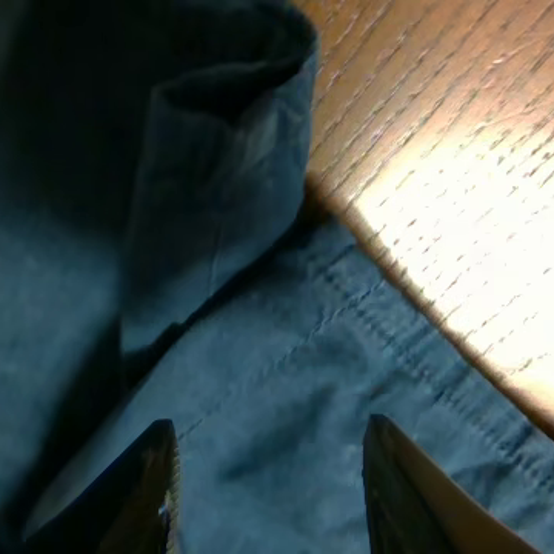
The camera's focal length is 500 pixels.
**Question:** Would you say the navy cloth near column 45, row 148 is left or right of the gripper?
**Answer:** Going by the photo, left.

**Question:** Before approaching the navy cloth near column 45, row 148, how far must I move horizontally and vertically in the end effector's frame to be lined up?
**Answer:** Go 5.5 cm to the left and 4.9 cm up.

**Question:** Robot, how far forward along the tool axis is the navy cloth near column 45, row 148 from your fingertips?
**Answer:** The navy cloth near column 45, row 148: 5.1 cm.

